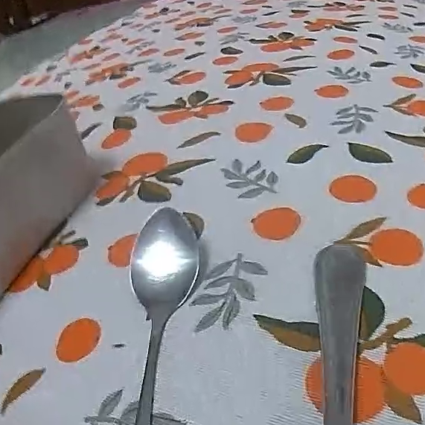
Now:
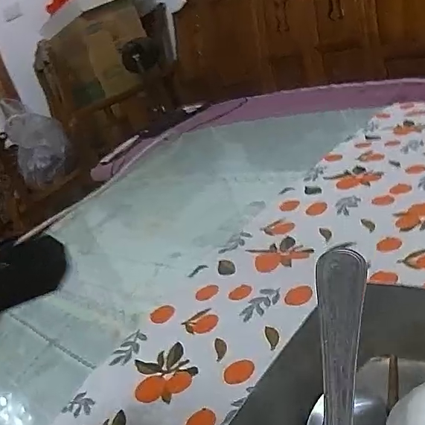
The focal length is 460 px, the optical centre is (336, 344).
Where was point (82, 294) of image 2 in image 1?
out of view
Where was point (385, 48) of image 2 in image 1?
out of view
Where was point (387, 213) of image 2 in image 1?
[87, 75]
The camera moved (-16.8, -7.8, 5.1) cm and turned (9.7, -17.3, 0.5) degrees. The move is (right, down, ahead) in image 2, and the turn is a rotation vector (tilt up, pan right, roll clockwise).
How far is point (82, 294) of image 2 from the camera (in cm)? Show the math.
Match in image 1: out of view, so can't triangulate
Estimated depth ≈ 45.7 cm
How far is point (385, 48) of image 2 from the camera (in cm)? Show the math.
Match in image 1: out of view, so can't triangulate
Estimated depth ≈ 114.2 cm
